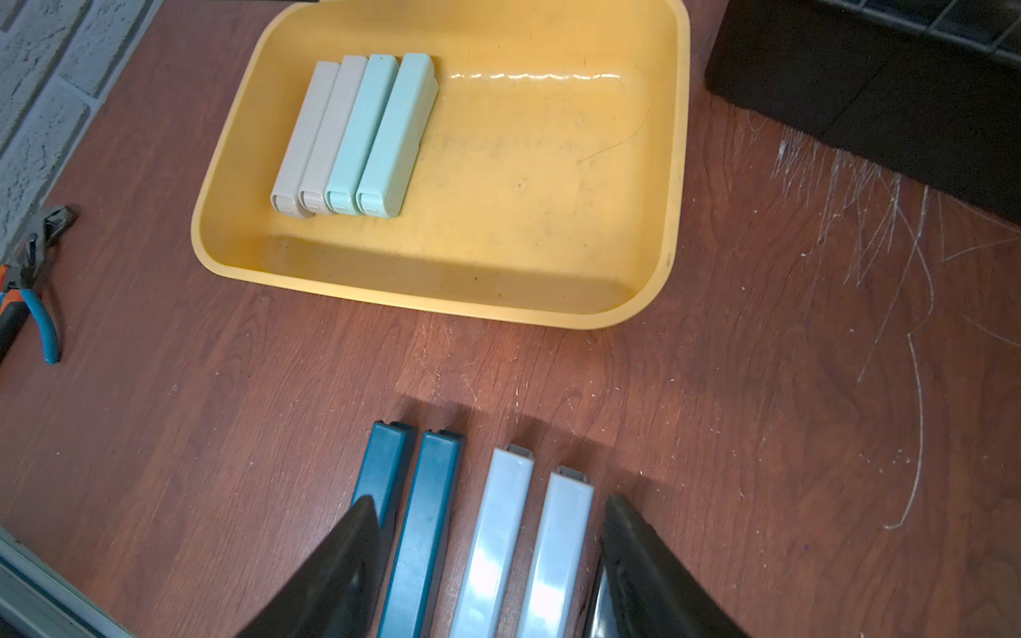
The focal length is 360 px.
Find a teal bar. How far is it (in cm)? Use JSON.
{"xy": [416, 572], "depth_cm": 22.6}
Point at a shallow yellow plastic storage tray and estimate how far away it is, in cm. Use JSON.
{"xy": [533, 231], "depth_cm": 29.7}
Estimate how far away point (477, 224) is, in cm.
30.7
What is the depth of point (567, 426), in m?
0.259
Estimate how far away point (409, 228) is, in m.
0.318
